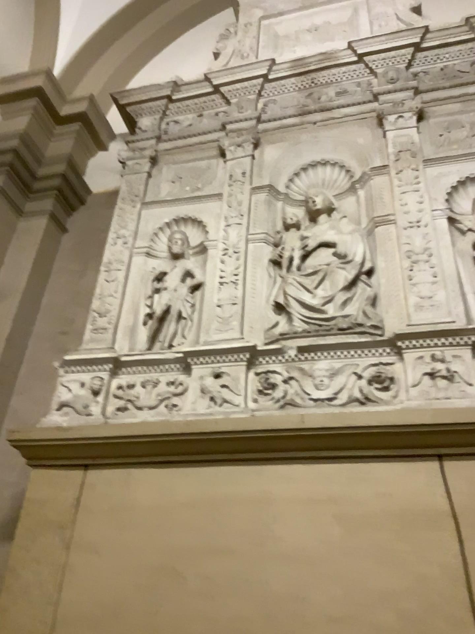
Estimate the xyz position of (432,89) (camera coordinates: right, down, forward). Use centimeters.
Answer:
(96, -111, 262)

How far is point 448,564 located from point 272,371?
2.70 ft

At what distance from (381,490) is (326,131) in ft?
5.98

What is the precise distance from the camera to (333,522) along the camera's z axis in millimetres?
1597

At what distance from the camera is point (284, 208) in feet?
8.16

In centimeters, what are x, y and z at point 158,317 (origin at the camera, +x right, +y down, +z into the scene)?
(-35, 1, 232)

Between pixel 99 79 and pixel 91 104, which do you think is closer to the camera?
pixel 91 104

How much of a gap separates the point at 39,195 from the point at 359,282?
5.99 feet

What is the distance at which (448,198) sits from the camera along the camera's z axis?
225 cm

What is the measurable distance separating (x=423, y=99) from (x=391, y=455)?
1.82 m

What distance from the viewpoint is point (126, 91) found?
3176mm

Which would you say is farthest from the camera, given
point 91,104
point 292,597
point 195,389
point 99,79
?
point 99,79

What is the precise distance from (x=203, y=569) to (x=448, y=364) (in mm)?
1031

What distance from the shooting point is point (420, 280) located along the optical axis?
2.04m

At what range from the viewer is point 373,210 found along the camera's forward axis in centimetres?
234

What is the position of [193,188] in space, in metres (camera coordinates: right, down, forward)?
(-0.23, -0.65, 2.71)

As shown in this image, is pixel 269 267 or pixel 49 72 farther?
pixel 49 72

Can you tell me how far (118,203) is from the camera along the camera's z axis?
272 centimetres

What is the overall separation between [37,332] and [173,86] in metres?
1.61

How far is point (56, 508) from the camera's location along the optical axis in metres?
1.84

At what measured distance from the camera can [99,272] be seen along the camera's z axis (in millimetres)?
2572

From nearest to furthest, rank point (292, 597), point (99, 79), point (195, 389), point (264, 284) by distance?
point (292, 597)
point (195, 389)
point (264, 284)
point (99, 79)

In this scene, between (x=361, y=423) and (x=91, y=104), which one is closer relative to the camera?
(x=361, y=423)
